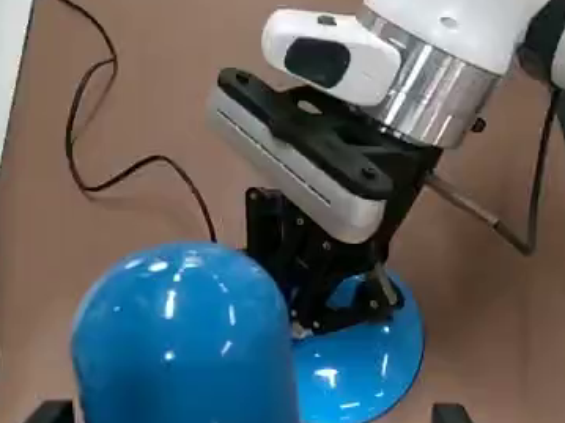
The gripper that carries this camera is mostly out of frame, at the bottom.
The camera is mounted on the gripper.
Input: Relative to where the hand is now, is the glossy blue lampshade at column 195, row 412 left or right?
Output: left
